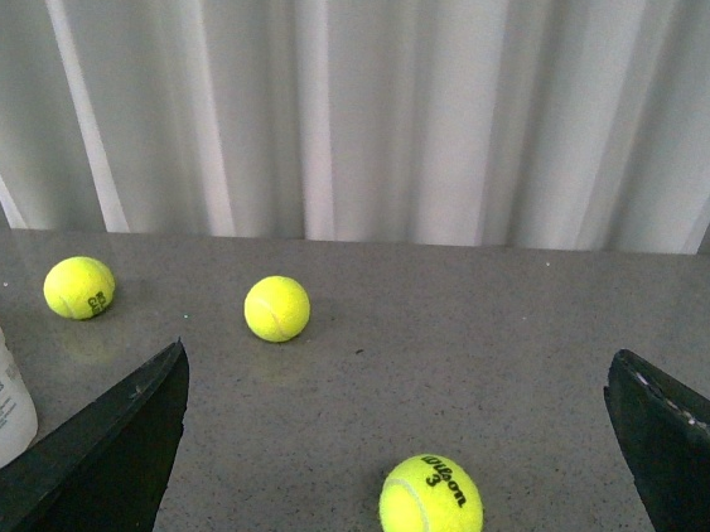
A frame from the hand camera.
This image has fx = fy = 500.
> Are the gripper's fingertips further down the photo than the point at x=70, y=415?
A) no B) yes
A
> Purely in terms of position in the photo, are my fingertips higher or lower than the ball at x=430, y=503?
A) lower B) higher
B
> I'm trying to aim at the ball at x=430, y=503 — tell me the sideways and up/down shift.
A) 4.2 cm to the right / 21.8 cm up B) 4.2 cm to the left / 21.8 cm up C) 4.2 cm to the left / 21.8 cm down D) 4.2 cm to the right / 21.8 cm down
D
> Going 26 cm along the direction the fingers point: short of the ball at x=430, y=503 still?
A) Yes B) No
B
